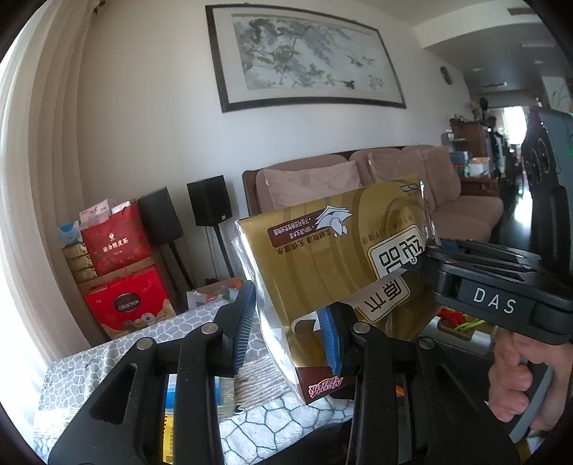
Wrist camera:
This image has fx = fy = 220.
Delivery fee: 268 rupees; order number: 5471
Question: Which one is deeper in the image, pixel 145,171 or the point seen at 333,258?
Answer: Pixel 145,171.

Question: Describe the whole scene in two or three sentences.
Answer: A black gripper is holding up a shiny packaged item over a table in a living room. Red boxes and other packages are stacked at the left, near two black speaker-like objects on stands. Behind them are a cushioned sofa and a large framed picture on a pale wall.

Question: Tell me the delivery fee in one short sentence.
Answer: The delivery fee is 268 rupees.

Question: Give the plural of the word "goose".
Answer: Geese

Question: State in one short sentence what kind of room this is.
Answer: It looks like a living room in a home.

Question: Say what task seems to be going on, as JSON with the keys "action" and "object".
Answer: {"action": "picking up or moving", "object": "shiny gold package"}

Question: Estimate how far from the lens pixel 468,169 is. [cm]
Answer: 159.5 cm.

